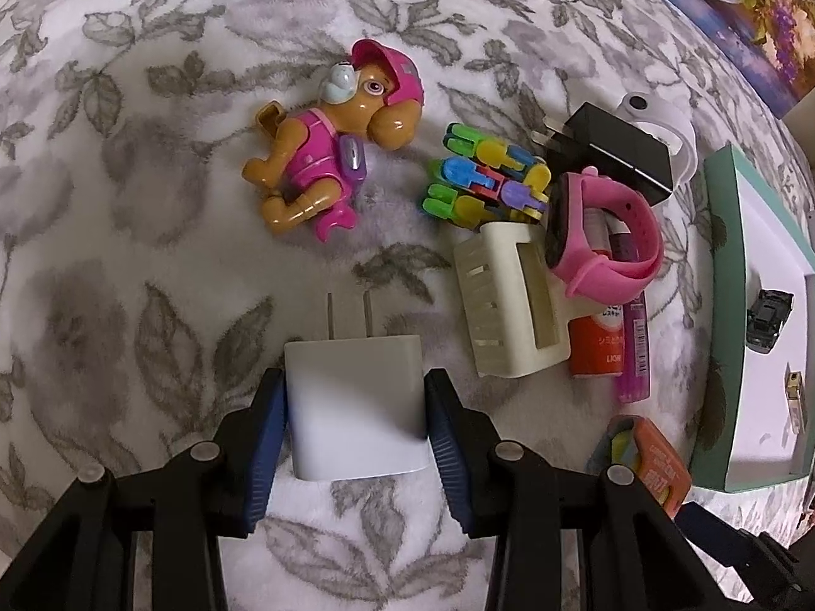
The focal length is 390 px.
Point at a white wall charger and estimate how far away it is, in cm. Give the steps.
Location: (354, 414)
Edges: (287, 391), (423, 379)
Apparent size = √((423 - 287)² + (391 - 379)²) = 137 px
Actual size ≈ 3.9 cm
Distance from the camera = focal length × actual size / apparent size = 390 × 3.9 / 137 = 11.1 cm
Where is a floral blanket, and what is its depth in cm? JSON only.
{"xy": [101, 225], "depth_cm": 13.1}
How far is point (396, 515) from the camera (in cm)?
12.4
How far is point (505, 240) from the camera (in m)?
0.119
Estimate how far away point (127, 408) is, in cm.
12.0
